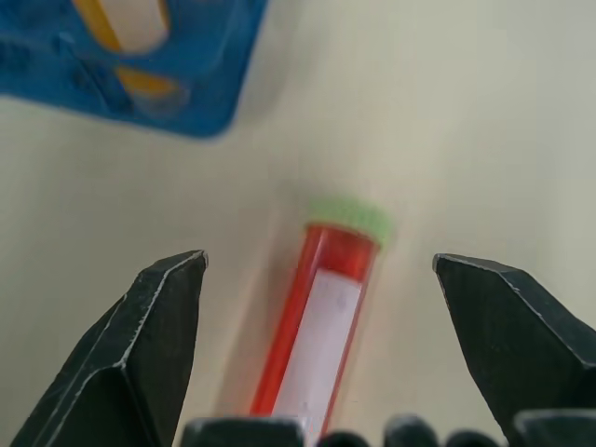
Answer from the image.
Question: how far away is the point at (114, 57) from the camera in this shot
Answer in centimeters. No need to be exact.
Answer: 14 cm

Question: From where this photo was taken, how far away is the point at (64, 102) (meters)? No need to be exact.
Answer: 0.17 m

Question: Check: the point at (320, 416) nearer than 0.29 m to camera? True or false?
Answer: true

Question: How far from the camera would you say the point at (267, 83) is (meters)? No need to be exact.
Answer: 0.20 m

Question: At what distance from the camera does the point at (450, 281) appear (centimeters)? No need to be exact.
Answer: 10 cm

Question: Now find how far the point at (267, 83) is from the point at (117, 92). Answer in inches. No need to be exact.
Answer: 3 in

